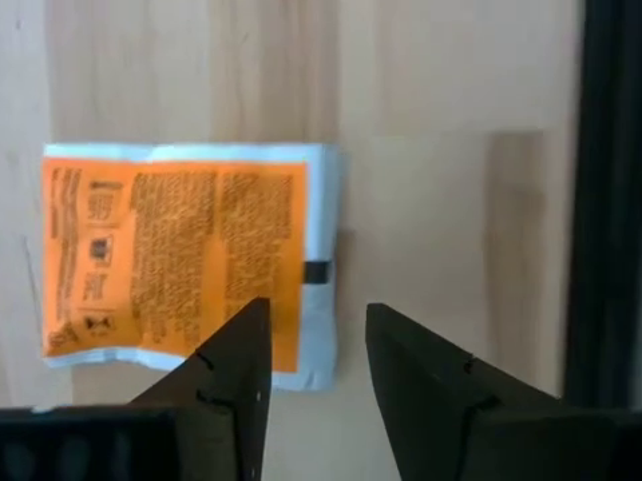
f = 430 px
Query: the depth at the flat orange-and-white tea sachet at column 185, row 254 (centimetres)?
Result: 11.6 centimetres.
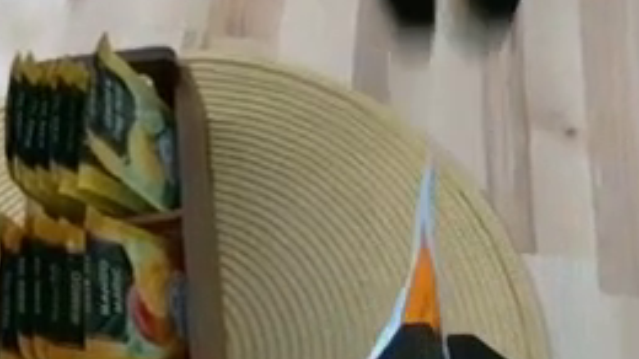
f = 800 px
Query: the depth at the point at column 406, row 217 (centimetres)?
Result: 40.9 centimetres.
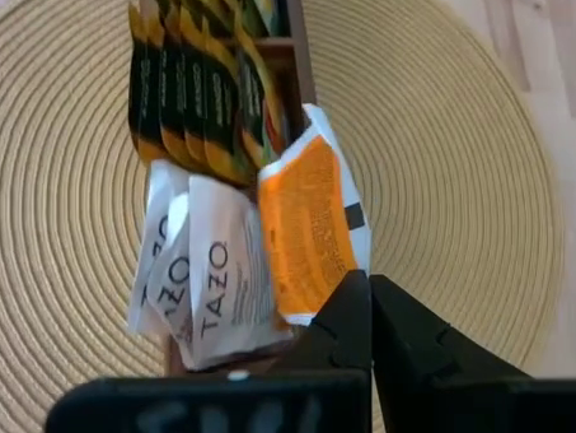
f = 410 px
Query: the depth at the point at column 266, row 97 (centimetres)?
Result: 18.9 centimetres.
